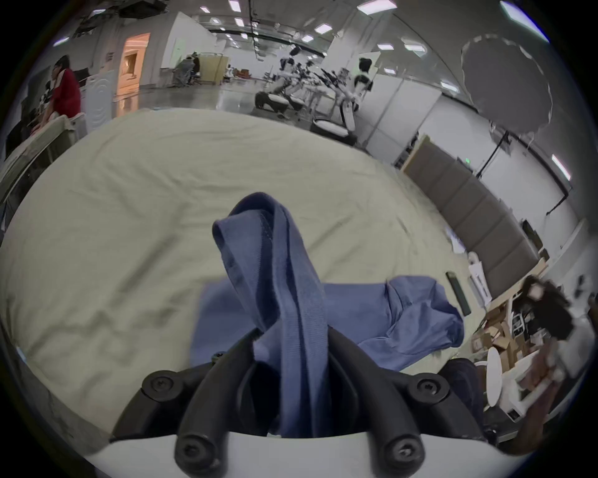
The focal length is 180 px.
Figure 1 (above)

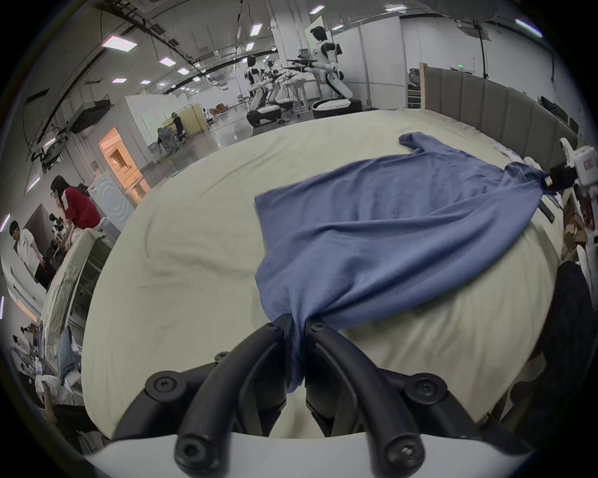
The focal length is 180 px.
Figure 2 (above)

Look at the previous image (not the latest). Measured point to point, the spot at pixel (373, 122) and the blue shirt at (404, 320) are 3.91 meters apart.
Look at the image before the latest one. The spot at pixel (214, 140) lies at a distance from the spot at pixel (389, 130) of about 3.26 meters.
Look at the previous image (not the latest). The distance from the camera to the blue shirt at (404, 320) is 0.20 meters.
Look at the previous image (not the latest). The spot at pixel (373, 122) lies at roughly 2.88 meters from the camera.
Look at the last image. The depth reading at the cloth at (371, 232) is 0.21 meters.
